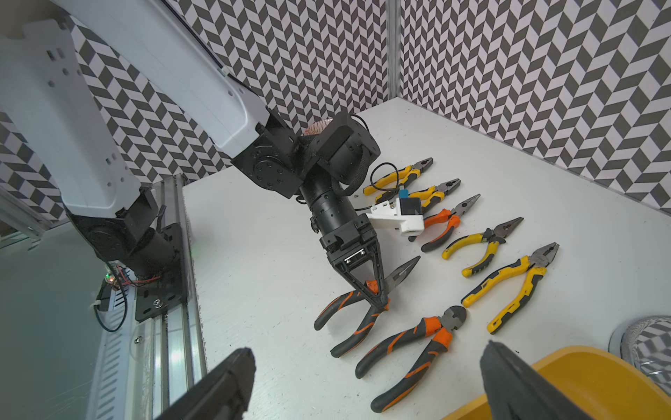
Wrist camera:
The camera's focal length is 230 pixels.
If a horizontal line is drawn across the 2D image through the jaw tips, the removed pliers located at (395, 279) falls above it.
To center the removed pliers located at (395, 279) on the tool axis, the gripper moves 59 mm right and 127 mm down.
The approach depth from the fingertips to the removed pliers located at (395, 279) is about 194 mm.
